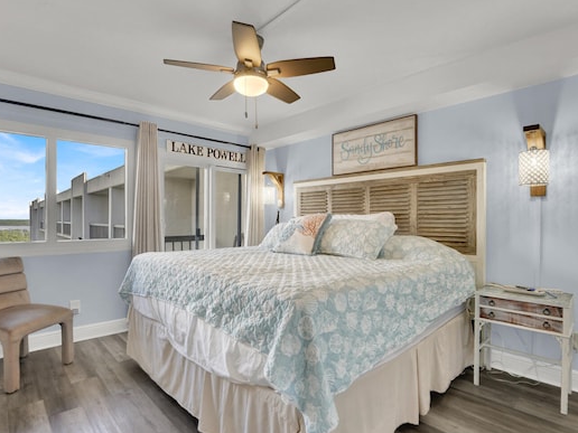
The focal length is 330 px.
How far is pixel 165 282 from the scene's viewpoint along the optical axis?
2270mm

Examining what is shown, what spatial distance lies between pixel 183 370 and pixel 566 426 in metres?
2.38

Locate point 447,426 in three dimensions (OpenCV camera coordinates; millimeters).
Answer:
(954, 1273, 2026)

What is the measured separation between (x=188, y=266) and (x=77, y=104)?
242 centimetres

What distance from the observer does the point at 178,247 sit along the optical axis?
4486mm

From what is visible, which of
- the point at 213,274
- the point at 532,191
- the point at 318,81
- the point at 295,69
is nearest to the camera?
the point at 213,274

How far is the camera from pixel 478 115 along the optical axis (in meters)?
2.98

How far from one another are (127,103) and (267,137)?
71.4 inches

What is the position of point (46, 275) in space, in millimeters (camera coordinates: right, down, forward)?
(-2384, 583, 3135)

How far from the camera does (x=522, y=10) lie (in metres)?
2.17

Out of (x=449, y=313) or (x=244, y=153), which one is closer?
(x=449, y=313)

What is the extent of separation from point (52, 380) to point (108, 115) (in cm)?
260

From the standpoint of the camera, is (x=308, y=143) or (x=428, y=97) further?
(x=308, y=143)

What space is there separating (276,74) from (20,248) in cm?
285

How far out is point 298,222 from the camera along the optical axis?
325 centimetres

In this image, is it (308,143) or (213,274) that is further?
(308,143)

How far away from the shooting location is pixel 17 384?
7.51ft

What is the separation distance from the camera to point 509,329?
9.15 ft

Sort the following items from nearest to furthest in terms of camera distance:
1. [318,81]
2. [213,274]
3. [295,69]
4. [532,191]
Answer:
[213,274] < [295,69] < [532,191] < [318,81]

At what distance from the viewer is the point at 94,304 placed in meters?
3.43

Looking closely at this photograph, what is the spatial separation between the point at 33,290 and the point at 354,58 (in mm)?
3642

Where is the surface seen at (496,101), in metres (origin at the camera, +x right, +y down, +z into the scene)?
(1.77, -0.99, 2.88)

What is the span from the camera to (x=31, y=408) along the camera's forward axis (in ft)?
6.86
